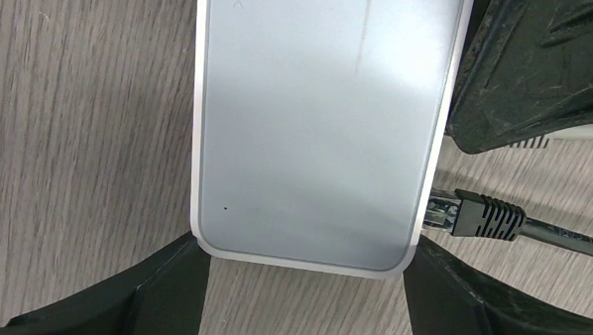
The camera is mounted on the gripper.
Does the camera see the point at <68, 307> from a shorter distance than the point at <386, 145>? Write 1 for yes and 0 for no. 1
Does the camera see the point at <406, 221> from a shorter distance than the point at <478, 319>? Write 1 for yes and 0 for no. 0
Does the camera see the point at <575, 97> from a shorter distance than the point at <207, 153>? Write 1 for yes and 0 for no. 1
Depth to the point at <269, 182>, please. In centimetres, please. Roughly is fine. 12 cm
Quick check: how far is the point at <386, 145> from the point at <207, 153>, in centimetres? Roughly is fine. 5 cm
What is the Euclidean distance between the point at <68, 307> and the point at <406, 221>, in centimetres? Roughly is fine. 9 cm
